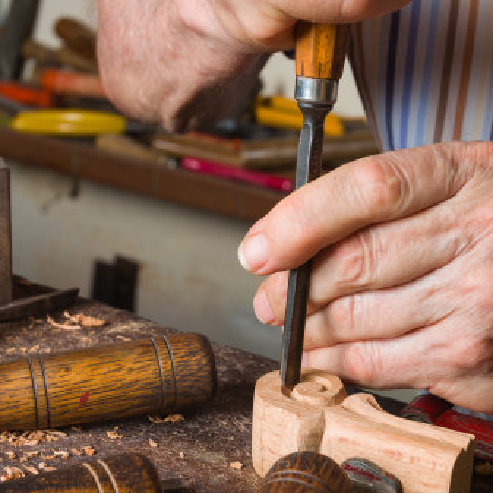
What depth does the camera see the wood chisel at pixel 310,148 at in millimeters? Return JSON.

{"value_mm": 594}

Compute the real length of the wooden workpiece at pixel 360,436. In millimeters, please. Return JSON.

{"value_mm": 91}

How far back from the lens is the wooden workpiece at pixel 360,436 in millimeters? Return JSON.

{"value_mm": 576}

